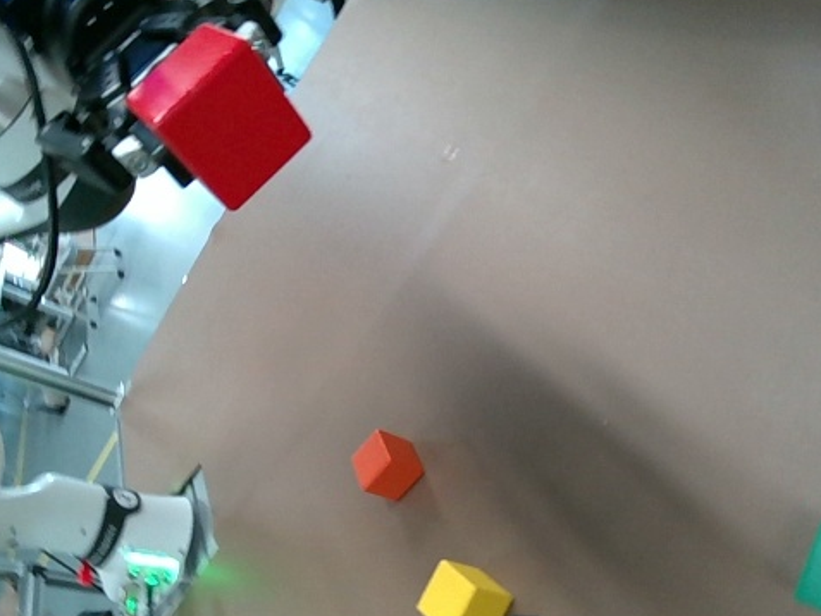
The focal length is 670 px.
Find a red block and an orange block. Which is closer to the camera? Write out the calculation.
Red block: at (210, 102), depth ≈ 25.5 cm
Orange block: at (386, 463), depth ≈ 68.1 cm
Depths: 25.5 < 68.1
Answer: red block
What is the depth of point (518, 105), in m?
0.784
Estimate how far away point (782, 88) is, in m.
0.522
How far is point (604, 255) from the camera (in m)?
0.609
